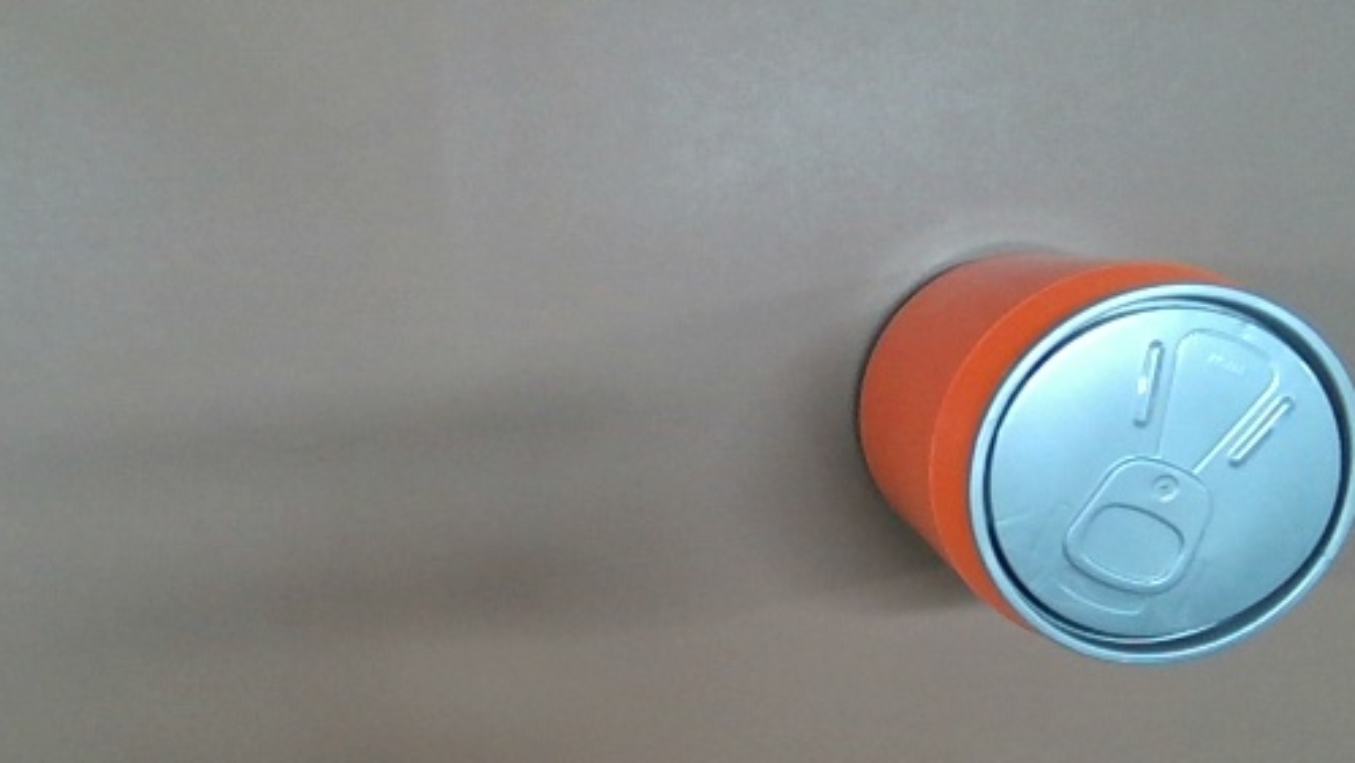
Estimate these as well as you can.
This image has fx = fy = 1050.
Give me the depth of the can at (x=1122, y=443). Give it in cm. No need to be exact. 44 cm
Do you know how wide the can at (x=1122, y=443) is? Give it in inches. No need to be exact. 6 in
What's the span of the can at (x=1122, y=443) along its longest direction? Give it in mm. 242 mm
